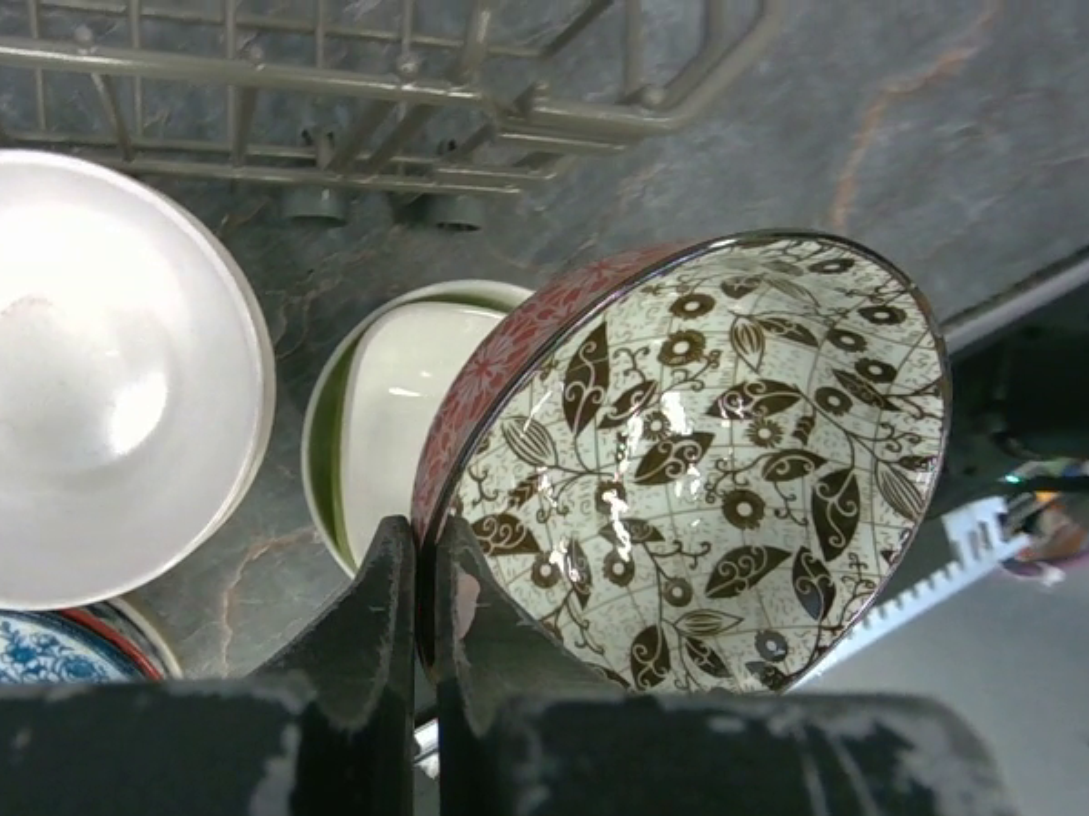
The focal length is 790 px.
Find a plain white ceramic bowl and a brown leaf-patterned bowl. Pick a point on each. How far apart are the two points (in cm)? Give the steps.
Plain white ceramic bowl: pixel (26, 362), depth: about 22.6 cm
Brown leaf-patterned bowl: pixel (684, 444), depth: about 19.5 cm
Offset across the image: about 18.2 cm
Depth offset = 22.6 - 19.5 = 3.1 cm
Straight-line distance = sqrt(offset across the image^2 + depth offset^2) = sqrt(18.2^2 + 3.1^2) = 18.5 cm
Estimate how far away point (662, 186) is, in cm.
34.2
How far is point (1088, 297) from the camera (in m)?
0.40
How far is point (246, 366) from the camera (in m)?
0.20
